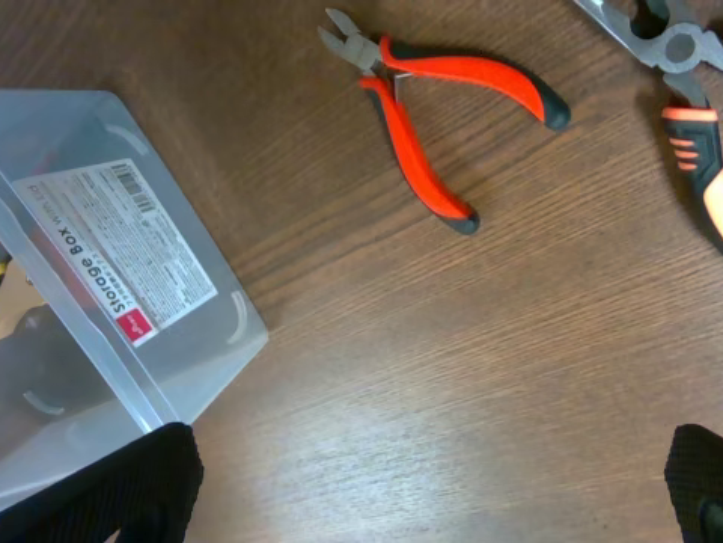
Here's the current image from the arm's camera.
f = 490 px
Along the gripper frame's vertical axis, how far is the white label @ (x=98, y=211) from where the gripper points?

Up by 0.4 cm.

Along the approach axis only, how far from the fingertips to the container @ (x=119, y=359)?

9.3 cm.

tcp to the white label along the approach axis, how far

13.8 cm.

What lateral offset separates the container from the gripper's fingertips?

Left by 12.8 cm.

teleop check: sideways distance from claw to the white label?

Left by 15.1 cm.

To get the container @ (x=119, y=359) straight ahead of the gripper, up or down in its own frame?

Down.

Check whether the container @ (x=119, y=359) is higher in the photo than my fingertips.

Yes.

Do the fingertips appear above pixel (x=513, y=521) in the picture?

Yes.

